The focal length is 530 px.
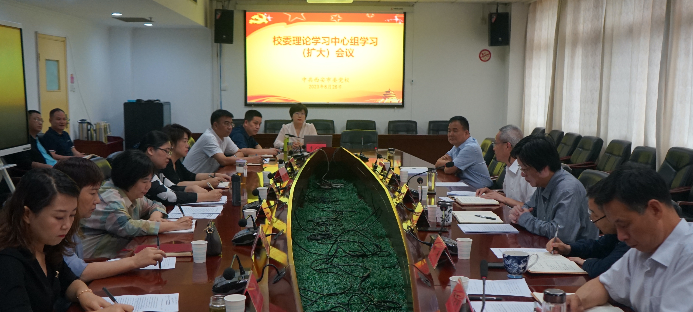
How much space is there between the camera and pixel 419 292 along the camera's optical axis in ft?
5.56

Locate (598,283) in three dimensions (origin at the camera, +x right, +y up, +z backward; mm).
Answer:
(783, -396, -1636)

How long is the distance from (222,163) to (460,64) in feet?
17.0

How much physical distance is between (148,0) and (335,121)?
3.82 metres

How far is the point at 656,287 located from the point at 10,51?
15.7 feet

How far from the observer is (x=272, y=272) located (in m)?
1.88

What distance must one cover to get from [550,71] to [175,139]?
5649 mm

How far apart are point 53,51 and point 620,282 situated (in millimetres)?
7204

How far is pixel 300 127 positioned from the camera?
250 inches

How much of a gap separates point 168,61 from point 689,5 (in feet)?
23.5

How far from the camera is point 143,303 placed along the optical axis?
1608mm

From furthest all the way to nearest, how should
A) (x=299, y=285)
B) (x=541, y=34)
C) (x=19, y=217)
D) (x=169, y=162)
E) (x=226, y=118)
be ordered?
(x=541, y=34) > (x=226, y=118) > (x=169, y=162) > (x=299, y=285) > (x=19, y=217)

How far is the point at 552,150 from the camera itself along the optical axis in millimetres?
2482

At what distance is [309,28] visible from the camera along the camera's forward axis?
8.48 metres

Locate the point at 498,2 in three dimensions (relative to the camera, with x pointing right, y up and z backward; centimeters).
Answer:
(241, 243, -835)

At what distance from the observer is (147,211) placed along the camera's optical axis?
2.72 metres

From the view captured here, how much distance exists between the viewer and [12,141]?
4.45 meters

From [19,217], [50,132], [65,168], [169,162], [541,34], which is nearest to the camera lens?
[19,217]

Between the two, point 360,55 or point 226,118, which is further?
point 360,55

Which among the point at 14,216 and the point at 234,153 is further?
the point at 234,153

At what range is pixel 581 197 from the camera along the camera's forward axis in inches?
94.7

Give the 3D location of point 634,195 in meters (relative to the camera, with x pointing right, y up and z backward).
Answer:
(0.77, -0.11, -1.42)
